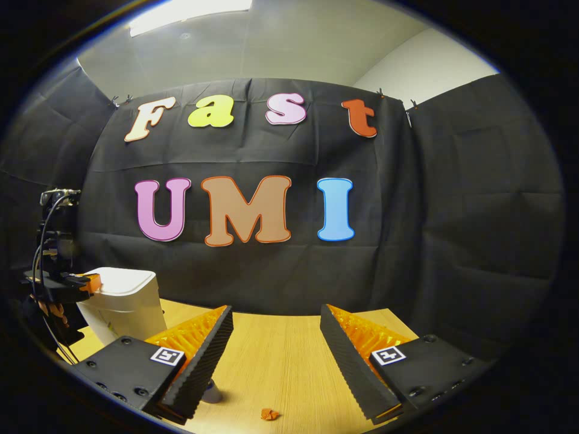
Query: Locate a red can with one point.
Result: red can not visible
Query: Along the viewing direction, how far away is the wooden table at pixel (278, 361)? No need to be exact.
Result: approximately 420 millimeters
